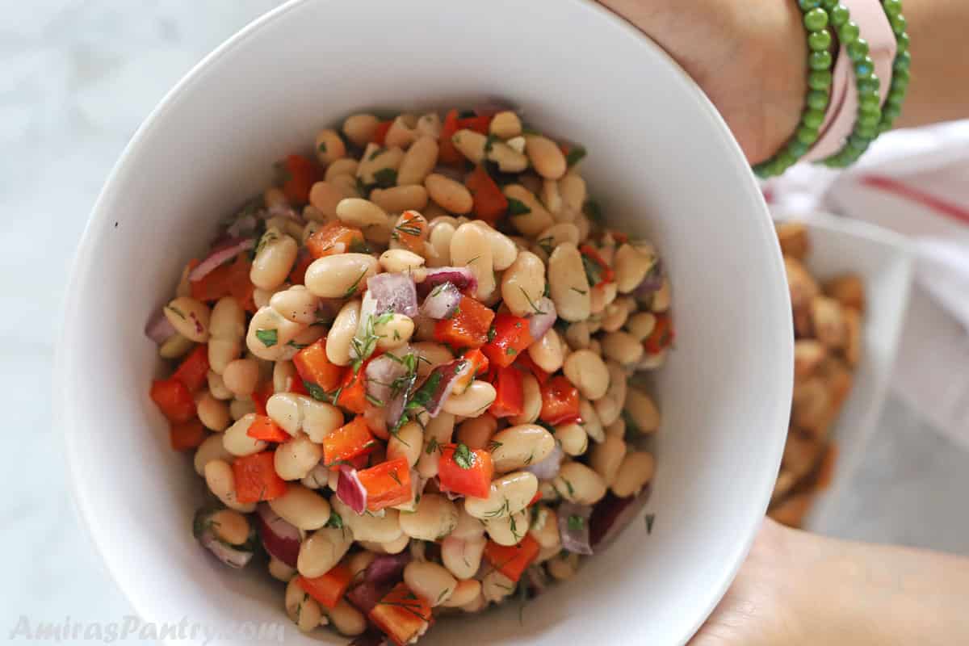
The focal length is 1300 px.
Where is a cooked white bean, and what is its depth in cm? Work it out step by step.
Location: (568, 284)
Edges: (562, 243), (576, 320)
Size in pixels = sqrt((576 - 562)^2 + (320 - 243)^2) = 78 px
Real size: about 1.9 cm
Depth = focal length * real size / size in pixels = 1300 * 1.9 / 78 = 31.7 cm
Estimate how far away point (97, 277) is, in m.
0.29
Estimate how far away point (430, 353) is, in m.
0.30
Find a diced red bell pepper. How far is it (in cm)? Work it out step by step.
Location: (512, 556)
Edges: (488, 561), (539, 549)
Size in pixels = sqrt((539 - 488)^2 + (561 - 549)^2) = 52 px
Real size: about 1.3 cm
Depth = focal length * real size / size in pixels = 1300 * 1.3 / 52 = 32.5 cm
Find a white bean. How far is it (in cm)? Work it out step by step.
Location: (505, 496)
Edges: (469, 513), (538, 480)
Size in pixels = sqrt((538 - 469)^2 + (513 - 480)^2) = 76 px
Real size: about 1.8 cm
Depth = focal length * real size / size in pixels = 1300 * 1.8 / 76 = 30.8 cm
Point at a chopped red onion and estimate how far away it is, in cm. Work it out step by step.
Location: (220, 257)
Edges: (188, 278), (250, 237)
Size in pixels = sqrt((250 - 188)^2 + (278 - 237)^2) = 74 px
Real size: about 1.8 cm
Depth = focal length * real size / size in pixels = 1300 * 1.8 / 74 = 31.6 cm
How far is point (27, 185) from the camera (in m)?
0.41
